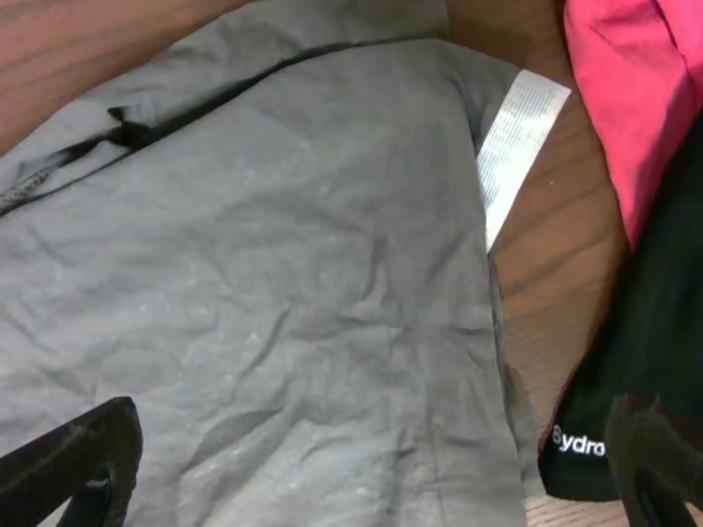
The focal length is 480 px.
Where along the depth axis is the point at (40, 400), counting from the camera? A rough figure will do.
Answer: 275 mm
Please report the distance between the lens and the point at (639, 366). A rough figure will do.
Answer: 240 mm
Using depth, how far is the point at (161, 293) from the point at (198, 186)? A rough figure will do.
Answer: 62 mm
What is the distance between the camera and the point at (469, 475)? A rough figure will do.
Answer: 264 mm
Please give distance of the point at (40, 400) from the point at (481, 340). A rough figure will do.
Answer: 250 mm
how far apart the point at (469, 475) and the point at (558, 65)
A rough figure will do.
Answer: 223 mm
